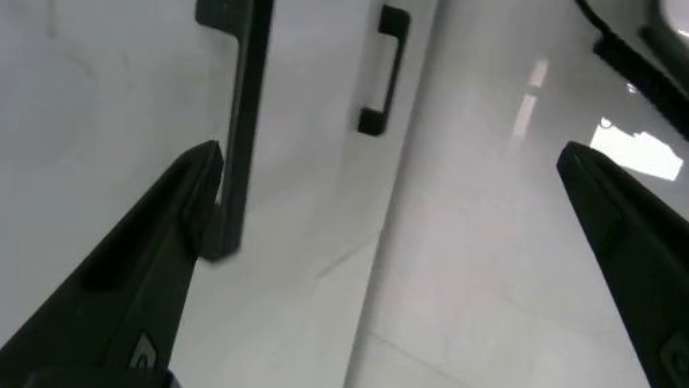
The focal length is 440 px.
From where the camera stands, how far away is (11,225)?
0.147 metres

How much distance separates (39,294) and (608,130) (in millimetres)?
465

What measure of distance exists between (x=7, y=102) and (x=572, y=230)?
19.01 inches

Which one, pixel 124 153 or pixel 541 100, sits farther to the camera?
pixel 541 100

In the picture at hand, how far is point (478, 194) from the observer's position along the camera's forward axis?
19.98 inches

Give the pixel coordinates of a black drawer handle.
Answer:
(241, 87)

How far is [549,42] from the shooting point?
435 mm

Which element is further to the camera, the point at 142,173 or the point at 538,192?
the point at 538,192

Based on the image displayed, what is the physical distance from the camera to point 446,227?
53.7 centimetres

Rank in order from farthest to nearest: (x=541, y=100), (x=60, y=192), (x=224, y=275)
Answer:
(x=541, y=100), (x=224, y=275), (x=60, y=192)

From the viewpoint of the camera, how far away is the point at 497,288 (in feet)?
1.713

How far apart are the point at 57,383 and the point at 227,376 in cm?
24.5

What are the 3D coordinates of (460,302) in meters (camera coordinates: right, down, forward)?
(0.145, 0.135, 0.552)

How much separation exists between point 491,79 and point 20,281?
44.2 cm

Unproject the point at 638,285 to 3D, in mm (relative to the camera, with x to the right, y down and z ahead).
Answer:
(63, 20, 92)

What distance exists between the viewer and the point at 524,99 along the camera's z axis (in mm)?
459

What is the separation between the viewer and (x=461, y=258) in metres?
0.537

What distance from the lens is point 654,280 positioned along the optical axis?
8.6 cm
